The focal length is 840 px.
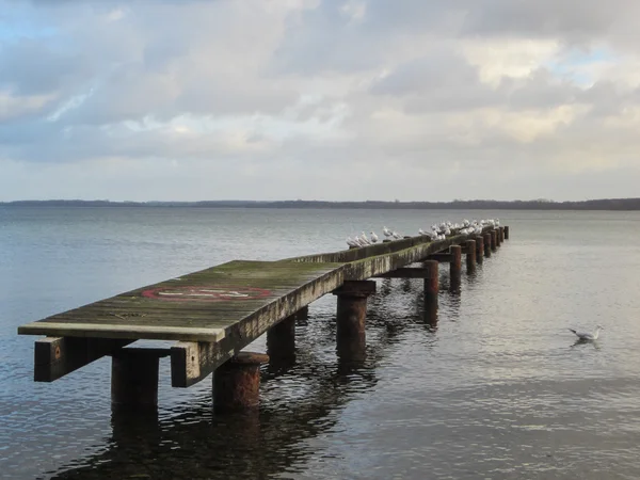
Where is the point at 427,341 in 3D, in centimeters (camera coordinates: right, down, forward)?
(237, 225, 1856)

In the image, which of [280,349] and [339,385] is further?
[280,349]

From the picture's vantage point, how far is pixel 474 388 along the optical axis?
13906 mm

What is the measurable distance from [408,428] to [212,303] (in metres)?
3.23

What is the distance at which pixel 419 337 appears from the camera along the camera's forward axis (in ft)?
62.9

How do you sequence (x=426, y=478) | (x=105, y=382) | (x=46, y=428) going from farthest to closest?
(x=105, y=382) → (x=46, y=428) → (x=426, y=478)

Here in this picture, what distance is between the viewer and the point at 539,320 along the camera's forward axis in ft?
72.6

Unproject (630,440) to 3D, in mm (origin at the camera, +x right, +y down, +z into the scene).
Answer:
(4113, 2646, 11125)

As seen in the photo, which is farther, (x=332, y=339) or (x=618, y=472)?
(x=332, y=339)

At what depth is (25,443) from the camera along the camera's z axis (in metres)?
10.8

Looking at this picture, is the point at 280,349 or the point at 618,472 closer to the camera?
the point at 618,472

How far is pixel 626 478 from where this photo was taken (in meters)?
9.79

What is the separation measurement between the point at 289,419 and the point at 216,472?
7.30ft

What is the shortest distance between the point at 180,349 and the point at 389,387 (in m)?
5.67

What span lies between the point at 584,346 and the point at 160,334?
444 inches

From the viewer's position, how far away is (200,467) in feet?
32.3

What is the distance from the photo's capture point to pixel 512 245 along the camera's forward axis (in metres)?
64.2

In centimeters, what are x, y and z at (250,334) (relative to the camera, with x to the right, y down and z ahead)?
(-92, 124, 1103)

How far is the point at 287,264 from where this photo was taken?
17.7 m

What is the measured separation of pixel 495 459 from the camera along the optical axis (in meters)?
10.4

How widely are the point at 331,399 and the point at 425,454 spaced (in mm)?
2915

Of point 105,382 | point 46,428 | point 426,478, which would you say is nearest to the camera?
point 426,478

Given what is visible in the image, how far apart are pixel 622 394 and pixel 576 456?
3.60 metres
